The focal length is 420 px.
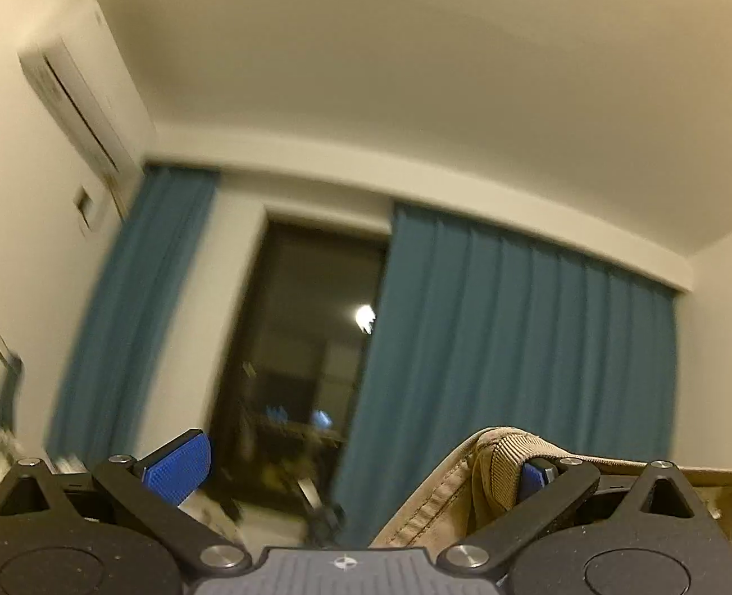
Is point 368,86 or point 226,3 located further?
point 368,86

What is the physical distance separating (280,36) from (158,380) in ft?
5.30

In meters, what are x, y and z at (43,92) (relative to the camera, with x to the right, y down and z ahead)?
(-1.218, -0.832, 1.114)

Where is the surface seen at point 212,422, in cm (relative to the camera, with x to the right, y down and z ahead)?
(-73.8, 59.3, 185.4)

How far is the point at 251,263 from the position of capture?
2.11 metres

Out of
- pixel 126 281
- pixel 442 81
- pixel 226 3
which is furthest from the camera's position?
pixel 126 281

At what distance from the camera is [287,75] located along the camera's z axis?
1582 mm

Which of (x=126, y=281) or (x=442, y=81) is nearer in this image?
(x=442, y=81)

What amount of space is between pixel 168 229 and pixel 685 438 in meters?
2.82

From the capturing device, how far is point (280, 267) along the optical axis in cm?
217.2

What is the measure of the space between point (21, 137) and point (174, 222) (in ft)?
3.23

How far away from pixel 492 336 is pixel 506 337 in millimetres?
70

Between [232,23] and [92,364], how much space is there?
64.08 inches

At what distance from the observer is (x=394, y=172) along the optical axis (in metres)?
1.97

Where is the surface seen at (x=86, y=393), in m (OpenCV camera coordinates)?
(-1.308, 0.421, 1.609)

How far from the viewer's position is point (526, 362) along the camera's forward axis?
71.14 inches

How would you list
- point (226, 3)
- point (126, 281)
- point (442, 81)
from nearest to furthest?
point (226, 3) < point (442, 81) < point (126, 281)

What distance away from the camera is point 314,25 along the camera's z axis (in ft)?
4.35

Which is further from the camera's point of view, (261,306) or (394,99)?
(261,306)

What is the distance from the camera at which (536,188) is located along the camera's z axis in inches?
76.16

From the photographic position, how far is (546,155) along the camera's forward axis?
1716 millimetres

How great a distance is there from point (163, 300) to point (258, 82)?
1111mm

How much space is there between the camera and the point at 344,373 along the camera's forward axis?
198.9cm
